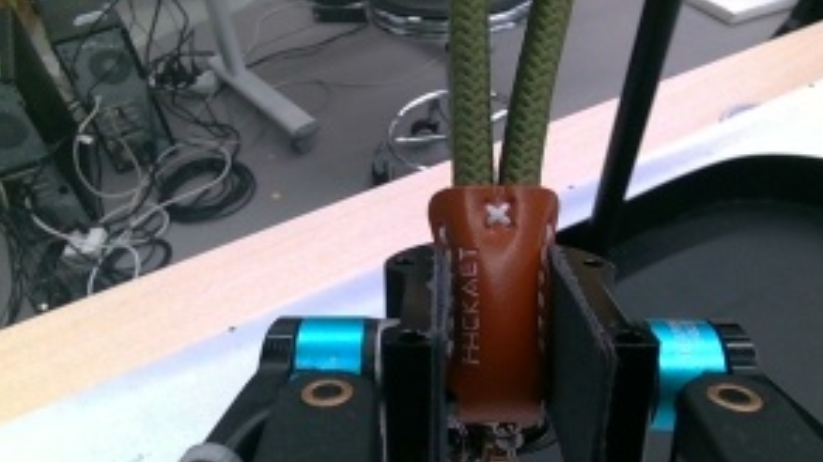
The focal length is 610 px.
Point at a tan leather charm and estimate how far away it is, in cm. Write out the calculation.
Location: (494, 221)
Edge pixels: (493, 187), (493, 421)
Span in the image = 421 - 187 = 234 px
Physical span ≈ 3.4 cm
Distance from the camera = focal length · physical span / span in the image = 610 · 3.4 / 234 = 8.9 cm
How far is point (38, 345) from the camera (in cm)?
31.6
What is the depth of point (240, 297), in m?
0.332
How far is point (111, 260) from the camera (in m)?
1.290
